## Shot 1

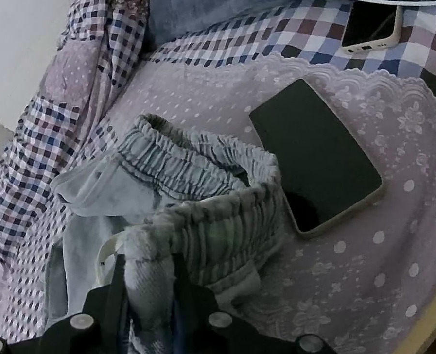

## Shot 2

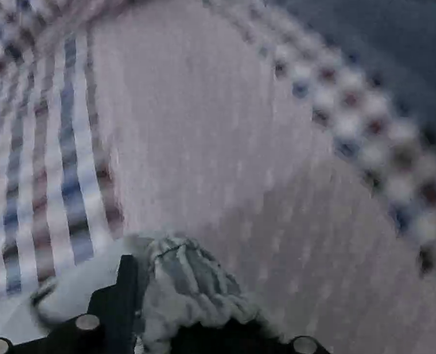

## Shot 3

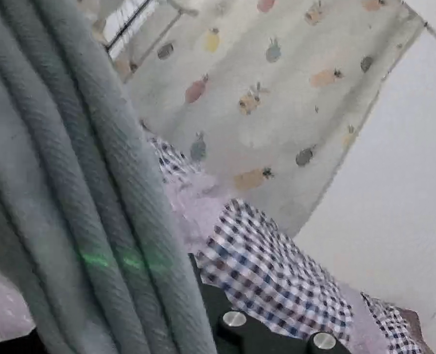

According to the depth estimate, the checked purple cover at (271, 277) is 90 cm from the camera.
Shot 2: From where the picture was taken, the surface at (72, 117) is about 40 cm away.
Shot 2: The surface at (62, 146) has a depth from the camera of 37 cm.
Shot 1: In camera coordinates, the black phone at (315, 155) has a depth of 25 cm.
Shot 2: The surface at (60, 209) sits 31 cm from the camera.
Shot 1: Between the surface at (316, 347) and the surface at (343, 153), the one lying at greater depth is the surface at (343, 153).
